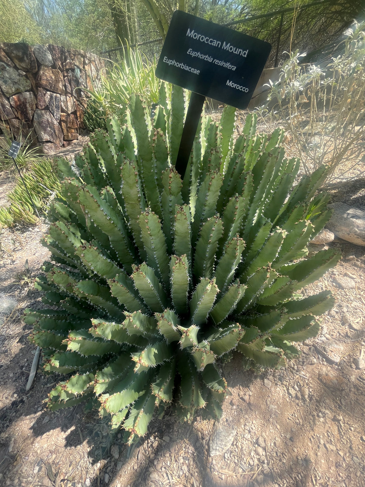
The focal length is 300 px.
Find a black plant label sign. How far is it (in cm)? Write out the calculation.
Location: (212, 60)
Edge pixels: (164, 41), (259, 77)
Size in the image = √((259 - 164)² + (77 - 41)²) = 102 px
Real size ≈ 18.8 cm
Depth = focal length × real size / size in the image = 300 × 18.8 / 102 = 55.3 cm
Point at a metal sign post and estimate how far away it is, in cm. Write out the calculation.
Location: (13, 155)
Edge pixels: (12, 143), (38, 217)
Size in the image = √((38 - 12)² + (217 - 143)²) = 78 px
Real size ≈ 31.2 cm
Depth = focal length × real size / size in the image = 300 × 31.2 / 78 = 120.0 cm
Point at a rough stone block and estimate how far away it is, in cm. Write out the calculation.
Location: (47, 127)
Edge pixels: (35, 110), (59, 145)
Size in the image = √((59 - 35)² + (145 - 110)²) = 42 px
Real size ≈ 29.7 cm
Depth = focal length × real size / size in the image = 300 × 29.7 / 42 = 212.1 cm
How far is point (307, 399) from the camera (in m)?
0.623
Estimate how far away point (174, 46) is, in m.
0.558
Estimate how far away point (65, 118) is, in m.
2.160
